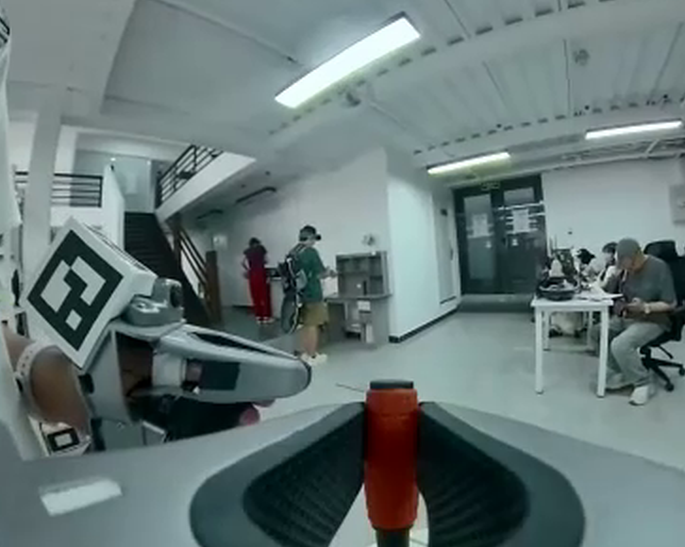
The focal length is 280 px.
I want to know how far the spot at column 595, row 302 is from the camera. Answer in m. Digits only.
1.5
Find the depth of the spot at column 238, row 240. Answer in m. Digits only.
5.8
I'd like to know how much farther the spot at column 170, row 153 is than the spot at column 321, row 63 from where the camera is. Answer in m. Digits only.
4.5
